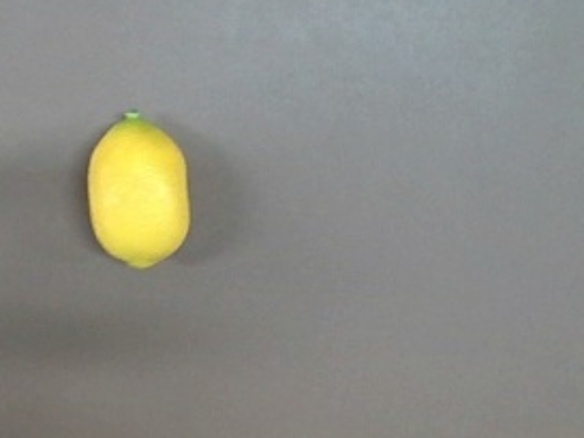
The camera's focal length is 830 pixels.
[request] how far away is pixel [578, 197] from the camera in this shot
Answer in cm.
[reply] 54.9 cm.
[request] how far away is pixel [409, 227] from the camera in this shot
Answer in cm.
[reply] 54.3 cm.
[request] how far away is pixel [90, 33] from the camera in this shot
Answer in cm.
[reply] 50.6 cm.
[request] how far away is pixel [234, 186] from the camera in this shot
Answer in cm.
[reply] 52.9 cm.
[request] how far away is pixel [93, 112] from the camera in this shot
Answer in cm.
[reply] 51.4 cm.
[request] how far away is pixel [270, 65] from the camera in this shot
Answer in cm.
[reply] 51.9 cm.
